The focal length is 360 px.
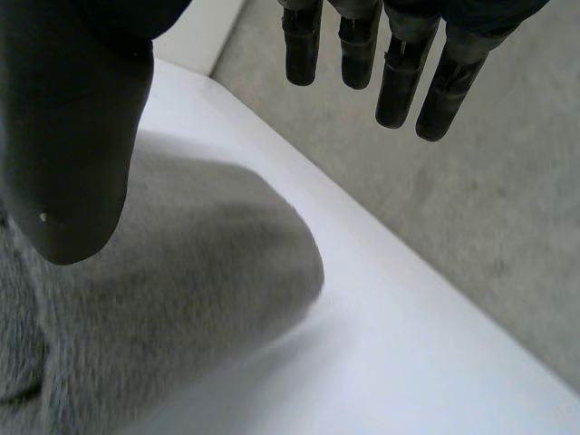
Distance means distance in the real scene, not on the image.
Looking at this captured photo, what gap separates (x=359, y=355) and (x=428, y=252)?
388 millimetres

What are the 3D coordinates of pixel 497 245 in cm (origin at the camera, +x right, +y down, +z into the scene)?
(34.1, 4.9, 57.2)

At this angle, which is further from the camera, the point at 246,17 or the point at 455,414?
the point at 246,17

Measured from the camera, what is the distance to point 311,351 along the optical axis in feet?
0.898

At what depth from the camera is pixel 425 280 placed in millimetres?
554

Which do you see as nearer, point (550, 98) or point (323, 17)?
point (550, 98)

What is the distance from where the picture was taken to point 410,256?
0.610 meters

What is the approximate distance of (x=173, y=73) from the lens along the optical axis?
0.752 m

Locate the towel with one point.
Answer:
(182, 317)

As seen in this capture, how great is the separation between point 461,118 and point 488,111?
0.041 m

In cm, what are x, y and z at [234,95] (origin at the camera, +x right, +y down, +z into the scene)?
(-13.0, -29.5, 88.3)

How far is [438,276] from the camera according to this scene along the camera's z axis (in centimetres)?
60.4

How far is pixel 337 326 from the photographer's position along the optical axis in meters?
0.320

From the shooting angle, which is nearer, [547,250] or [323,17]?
[547,250]

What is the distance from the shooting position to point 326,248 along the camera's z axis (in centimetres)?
44.6

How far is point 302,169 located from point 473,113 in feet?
1.004

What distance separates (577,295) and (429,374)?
34.2cm

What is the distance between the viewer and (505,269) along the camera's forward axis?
567 millimetres
